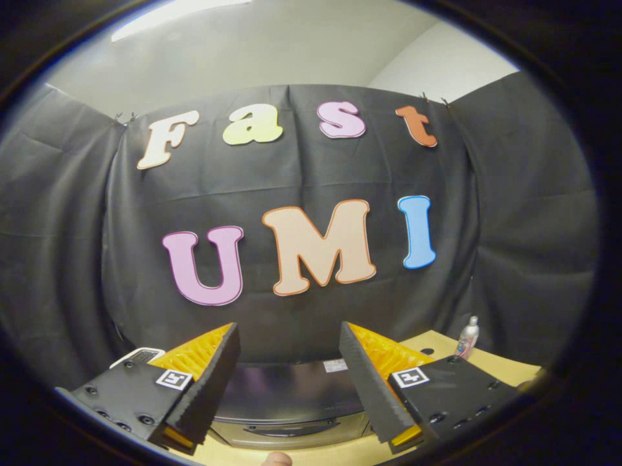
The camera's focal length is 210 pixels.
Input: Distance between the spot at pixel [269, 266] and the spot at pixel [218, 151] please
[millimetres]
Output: roughly 482 mm
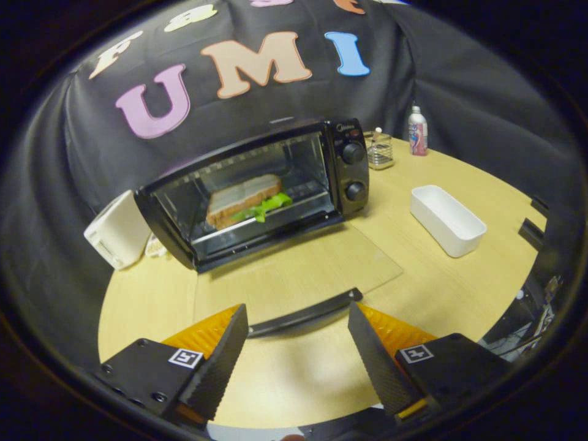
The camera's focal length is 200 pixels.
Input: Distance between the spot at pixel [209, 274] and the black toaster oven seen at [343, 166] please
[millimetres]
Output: roughly 290 mm
